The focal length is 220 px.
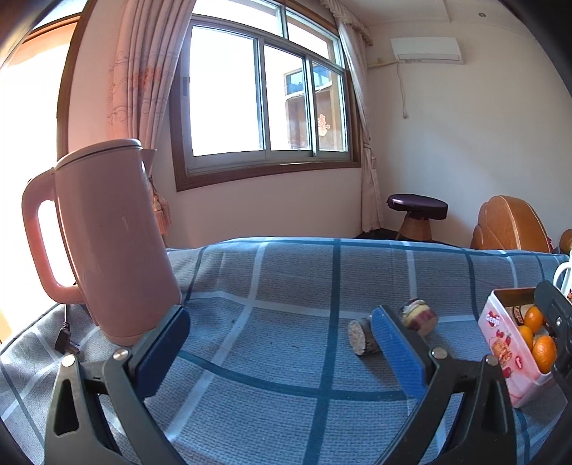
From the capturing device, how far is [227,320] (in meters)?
0.24

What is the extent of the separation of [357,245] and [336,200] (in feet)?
5.51

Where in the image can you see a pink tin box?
(501,336)

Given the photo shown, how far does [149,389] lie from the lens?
61 mm

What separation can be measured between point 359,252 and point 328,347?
0.14 meters

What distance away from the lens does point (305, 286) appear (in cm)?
26.7

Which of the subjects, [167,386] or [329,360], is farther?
[329,360]

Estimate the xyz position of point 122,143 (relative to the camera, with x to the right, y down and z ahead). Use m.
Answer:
(-0.163, -0.105, 0.167)

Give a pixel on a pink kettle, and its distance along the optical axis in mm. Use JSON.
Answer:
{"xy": [107, 243], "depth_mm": 174}

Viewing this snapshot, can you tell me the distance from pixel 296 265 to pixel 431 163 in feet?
7.66

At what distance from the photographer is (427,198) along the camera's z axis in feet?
5.65

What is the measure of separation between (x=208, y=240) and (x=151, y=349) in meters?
1.08

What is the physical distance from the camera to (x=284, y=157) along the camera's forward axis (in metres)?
1.41

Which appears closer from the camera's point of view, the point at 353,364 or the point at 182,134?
the point at 353,364

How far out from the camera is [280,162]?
1375 mm

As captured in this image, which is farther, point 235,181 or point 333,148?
point 333,148

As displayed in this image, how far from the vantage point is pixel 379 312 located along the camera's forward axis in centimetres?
10.2

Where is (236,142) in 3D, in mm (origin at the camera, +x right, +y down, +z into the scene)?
(-252, -606, 1178)

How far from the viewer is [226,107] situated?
3.467 ft
